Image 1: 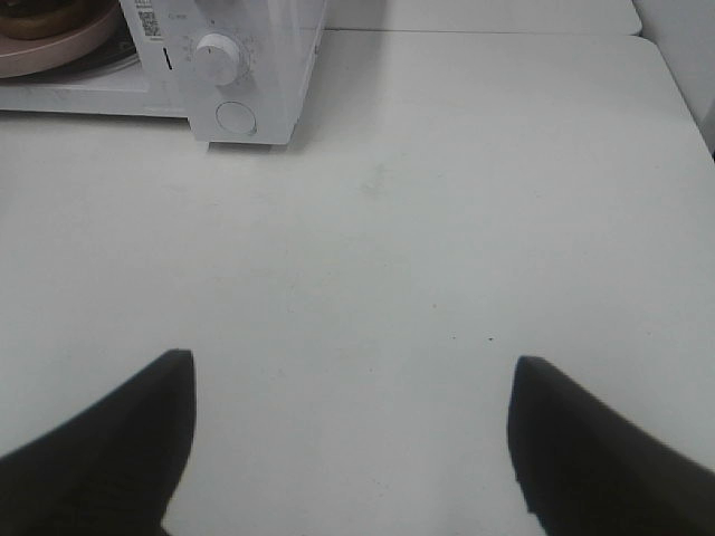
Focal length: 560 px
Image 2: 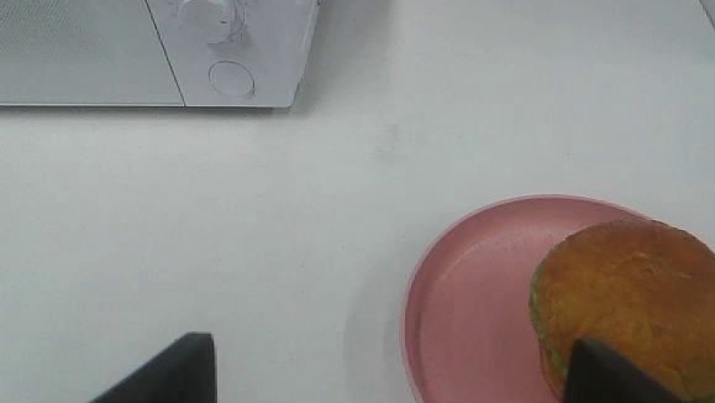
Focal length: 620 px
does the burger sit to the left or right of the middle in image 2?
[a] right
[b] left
a
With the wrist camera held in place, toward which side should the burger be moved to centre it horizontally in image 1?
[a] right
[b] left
a
